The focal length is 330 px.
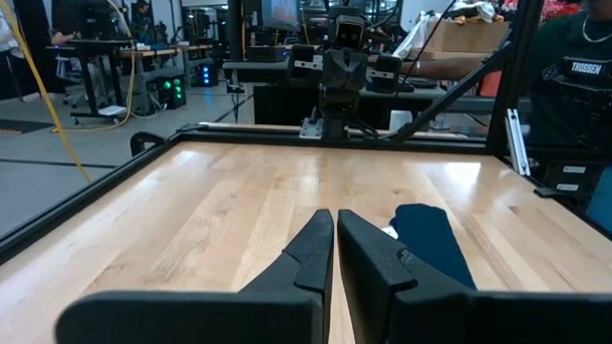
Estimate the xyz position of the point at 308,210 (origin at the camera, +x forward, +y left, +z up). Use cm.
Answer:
(47.8, -0.3, -5.6)

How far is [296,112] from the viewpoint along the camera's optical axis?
5.389 ft

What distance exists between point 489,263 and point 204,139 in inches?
24.99

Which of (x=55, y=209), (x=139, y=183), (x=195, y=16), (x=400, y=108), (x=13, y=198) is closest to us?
(x=55, y=209)

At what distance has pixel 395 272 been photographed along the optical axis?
0.064m

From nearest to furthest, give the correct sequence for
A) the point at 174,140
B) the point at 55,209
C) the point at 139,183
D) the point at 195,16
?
1. the point at 55,209
2. the point at 139,183
3. the point at 174,140
4. the point at 195,16

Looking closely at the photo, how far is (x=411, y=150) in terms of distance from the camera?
73.7cm

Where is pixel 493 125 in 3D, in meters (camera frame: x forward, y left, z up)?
(0.712, -0.412, 0.101)

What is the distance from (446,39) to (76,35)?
3.980m

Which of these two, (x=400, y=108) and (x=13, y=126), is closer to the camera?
(x=400, y=108)

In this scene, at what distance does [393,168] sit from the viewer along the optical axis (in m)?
0.633

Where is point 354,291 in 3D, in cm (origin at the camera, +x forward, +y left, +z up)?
(8.9, -1.3, -3.3)

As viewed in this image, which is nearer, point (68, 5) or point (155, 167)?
point (155, 167)

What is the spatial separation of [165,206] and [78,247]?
12.2cm

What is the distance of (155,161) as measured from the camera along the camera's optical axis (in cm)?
64.2

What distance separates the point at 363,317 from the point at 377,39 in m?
0.603

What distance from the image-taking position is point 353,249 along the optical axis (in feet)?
0.287

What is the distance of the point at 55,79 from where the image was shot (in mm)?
4385

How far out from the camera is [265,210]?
47.6cm

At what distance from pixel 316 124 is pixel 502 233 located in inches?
19.88

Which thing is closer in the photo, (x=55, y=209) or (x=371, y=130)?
(x=55, y=209)

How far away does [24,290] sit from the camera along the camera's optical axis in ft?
1.039

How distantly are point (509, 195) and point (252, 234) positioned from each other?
0.427 metres
